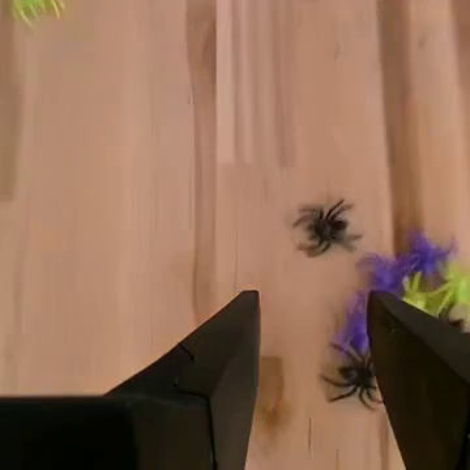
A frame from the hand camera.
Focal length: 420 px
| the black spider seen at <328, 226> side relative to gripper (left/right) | right |
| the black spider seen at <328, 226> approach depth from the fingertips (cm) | 10.4 |
